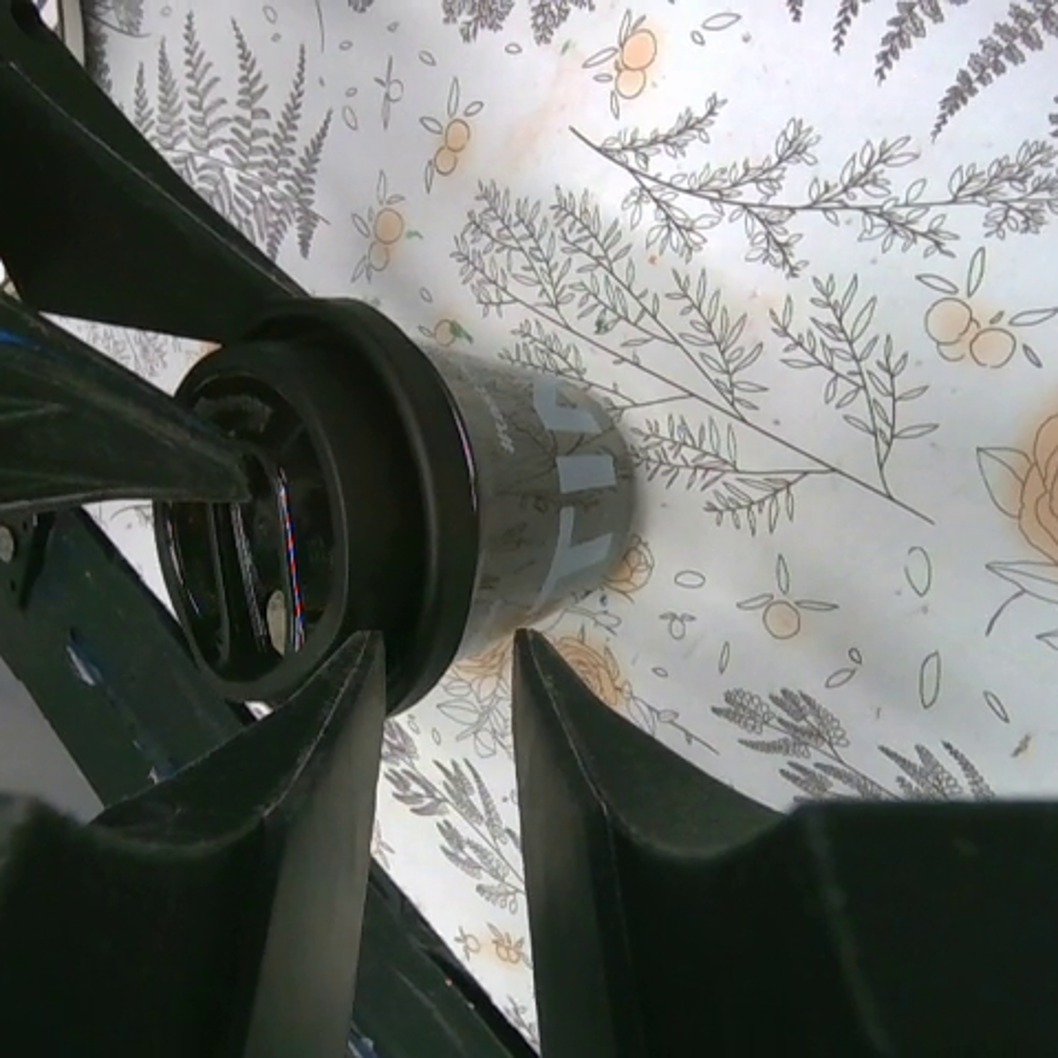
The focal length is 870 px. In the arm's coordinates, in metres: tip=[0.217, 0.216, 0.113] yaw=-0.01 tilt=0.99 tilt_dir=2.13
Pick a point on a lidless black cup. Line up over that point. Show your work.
Lidless black cup: at (441, 494)
Going straight down, the gripper lands at: (466, 645)
Gap right in the image ≈ -0.001 m
Gap up in the image ≈ 0.027 m
Image right, in the arm's axes = (cos(yaw), sin(yaw)) = (cos(-0.01), sin(-0.01)) = (1.000, -0.010)
Image up, in the arm's axes = (-sin(yaw), cos(yaw)) = (0.010, 1.000)
Move = gap right * image right + gap up * image up = -0.001 * (1.000, -0.010) + 0.027 * (0.010, 1.000) = (-0.001, 0.027) m
New position = tip + move = (0.217, 0.216) + (-0.001, 0.027) = (0.216, 0.243) m
Distance to move = sqrt((-0.001)^2 + 0.027^2) = 0.027 m
Lined up before the move (within 0.02 m)? 0.027 >= 0.02, so no
